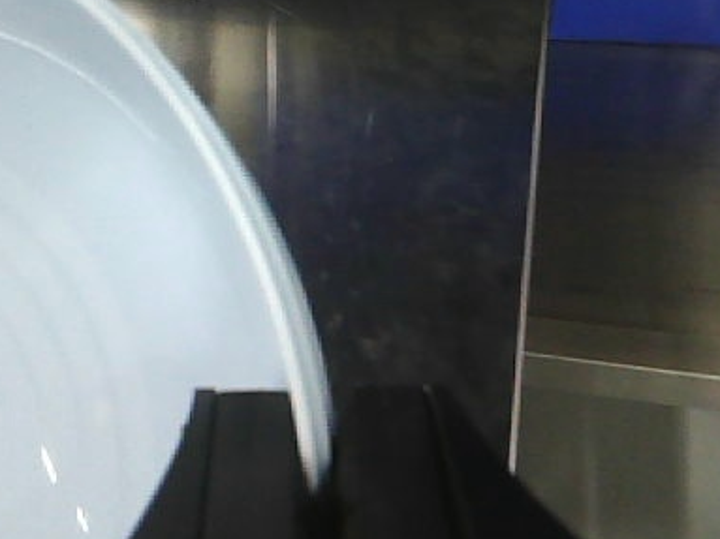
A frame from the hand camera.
1. Which is farther from the spot the photo was taken from, the spot at <702, 224> or the spot at <375, 96>? Tell me briefly.
The spot at <702, 224>, by depth.
2. Distance of the spot at <444, 117> from the lens? Tell me briefly.
I'd say 17.4 inches.
3. Distance from the spot at <444, 117> to the spot at <19, 258>? Tell me briefly.
About 12.1 inches.
4. How far away does the spot at <418, 198> sit from the point where this was shot? Tell me briefly.
About 16.1 inches from the camera.
5. What distance is the spot at <220, 196> from the camera at? Tell me briefly.
The depth is 5.3 inches.
6. The spot at <579, 27> is it farther from camera than the spot at <19, 258>? (Y/N)
Y
7. If I drew a straight line from the spot at <702, 224> to the spot at <220, 196>, how long would it be? Tell me briefly.
Looks like 33.5 inches.
